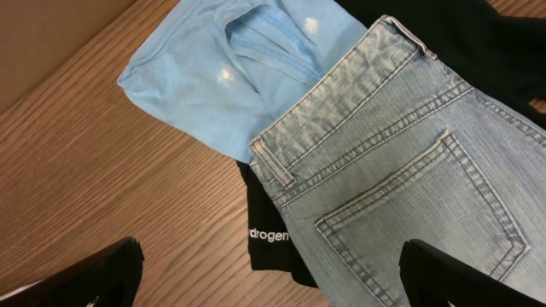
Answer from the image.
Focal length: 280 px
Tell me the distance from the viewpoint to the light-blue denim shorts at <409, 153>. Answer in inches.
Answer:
8.7 inches
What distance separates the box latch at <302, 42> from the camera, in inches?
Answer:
box latch not visible
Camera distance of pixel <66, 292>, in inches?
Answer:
2.4 inches
